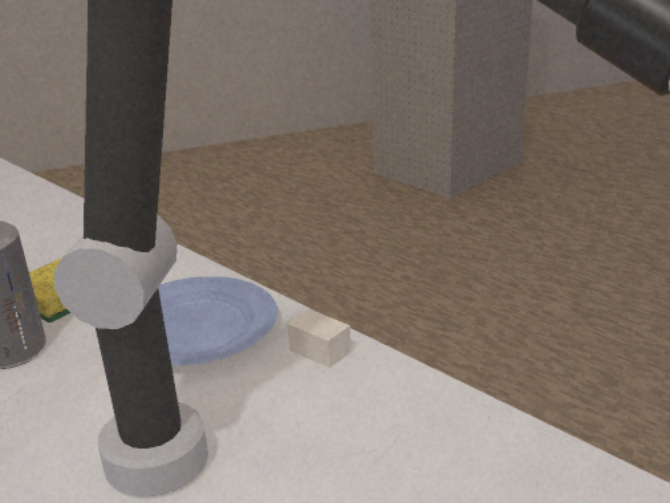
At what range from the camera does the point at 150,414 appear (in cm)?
60.2

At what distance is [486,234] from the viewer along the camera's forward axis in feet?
9.06

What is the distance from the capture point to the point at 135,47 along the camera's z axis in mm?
477

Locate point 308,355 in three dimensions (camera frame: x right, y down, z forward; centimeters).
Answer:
(-2.4, 9.4, 76.5)

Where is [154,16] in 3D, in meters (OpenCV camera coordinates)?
(-0.098, -0.128, 0.474)

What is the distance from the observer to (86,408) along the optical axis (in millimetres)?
717

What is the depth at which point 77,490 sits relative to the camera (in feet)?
2.06

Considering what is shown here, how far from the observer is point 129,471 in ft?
1.98

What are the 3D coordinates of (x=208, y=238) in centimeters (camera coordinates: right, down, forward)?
(-41.5, -4.2, 282.0)

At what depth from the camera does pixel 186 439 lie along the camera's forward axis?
621 millimetres

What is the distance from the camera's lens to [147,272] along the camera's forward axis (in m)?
0.55

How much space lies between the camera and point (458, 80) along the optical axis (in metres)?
2.83
